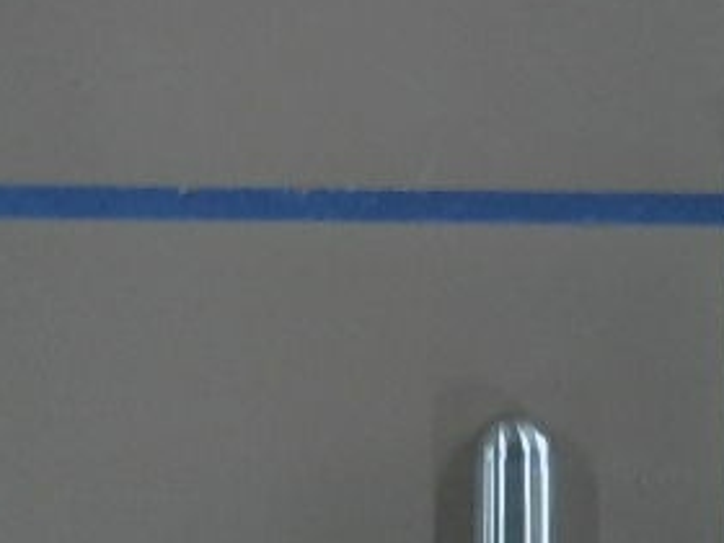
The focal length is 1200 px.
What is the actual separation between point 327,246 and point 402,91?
50 millimetres

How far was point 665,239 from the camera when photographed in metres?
0.35

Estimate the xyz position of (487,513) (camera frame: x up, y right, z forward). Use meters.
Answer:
(-0.069, 0.036, 0.343)

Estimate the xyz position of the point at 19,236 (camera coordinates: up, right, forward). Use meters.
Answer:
(0.010, -0.096, 0.357)

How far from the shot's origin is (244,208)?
0.35 meters

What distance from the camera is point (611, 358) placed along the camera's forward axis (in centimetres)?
35.2

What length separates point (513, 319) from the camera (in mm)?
353

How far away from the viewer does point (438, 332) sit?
0.35 m

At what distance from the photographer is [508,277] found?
1.156 ft

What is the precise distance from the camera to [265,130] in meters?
0.35

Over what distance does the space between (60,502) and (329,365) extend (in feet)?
0.28

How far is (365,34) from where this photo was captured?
35.1cm

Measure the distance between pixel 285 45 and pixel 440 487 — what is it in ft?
0.45

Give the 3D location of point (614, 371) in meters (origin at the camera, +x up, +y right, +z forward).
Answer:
(-0.030, 0.075, 0.352)

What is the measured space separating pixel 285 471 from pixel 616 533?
0.10m

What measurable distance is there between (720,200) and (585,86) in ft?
0.17

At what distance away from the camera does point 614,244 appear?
1.151 ft
